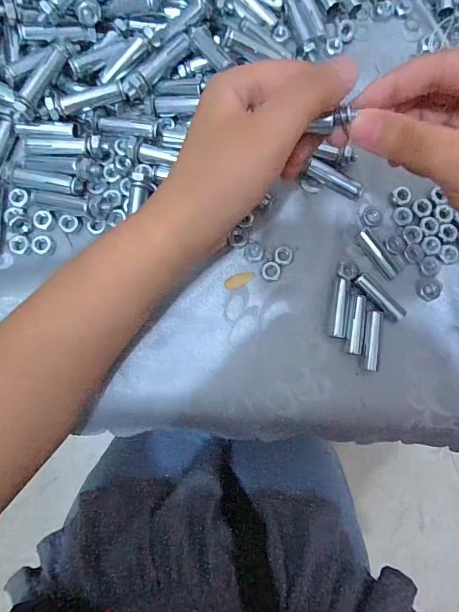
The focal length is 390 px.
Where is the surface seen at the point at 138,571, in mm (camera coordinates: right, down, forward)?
(-83, 243, 361)

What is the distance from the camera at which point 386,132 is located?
178 millimetres

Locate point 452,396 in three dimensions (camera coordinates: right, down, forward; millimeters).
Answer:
(147, 59, 260)

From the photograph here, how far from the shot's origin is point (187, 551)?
37.6 cm

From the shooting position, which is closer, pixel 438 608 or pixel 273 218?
pixel 273 218

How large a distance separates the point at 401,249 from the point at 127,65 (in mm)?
225

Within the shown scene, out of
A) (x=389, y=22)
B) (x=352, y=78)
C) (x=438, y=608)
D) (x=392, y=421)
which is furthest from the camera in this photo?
(x=438, y=608)

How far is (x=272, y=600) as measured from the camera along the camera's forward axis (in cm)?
35.2

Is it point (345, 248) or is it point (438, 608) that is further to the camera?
point (438, 608)

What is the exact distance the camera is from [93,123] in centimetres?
26.6

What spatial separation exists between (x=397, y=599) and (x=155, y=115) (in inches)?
19.08

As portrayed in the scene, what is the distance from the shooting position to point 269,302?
0.871 ft

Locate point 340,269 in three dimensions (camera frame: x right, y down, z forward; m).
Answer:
(0.076, -0.025, 0.268)

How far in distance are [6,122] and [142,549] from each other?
1.240ft

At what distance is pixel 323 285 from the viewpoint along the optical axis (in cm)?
26.7

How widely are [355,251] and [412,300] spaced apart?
0.050 meters

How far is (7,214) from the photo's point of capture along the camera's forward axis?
0.858ft

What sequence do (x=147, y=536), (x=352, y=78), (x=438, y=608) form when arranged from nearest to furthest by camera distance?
(x=352, y=78), (x=147, y=536), (x=438, y=608)

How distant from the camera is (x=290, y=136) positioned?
0.544ft

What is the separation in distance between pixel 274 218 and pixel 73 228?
13.6 centimetres

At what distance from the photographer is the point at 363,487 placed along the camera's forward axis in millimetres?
980

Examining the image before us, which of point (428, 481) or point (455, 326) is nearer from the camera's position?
point (455, 326)
